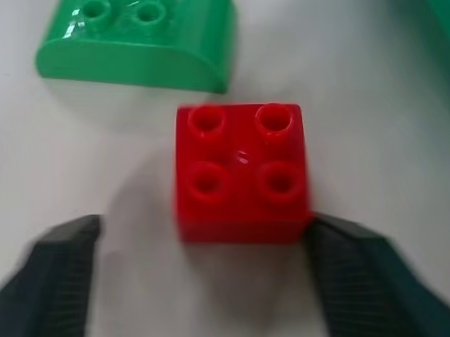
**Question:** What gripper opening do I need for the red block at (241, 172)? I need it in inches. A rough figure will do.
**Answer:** 1

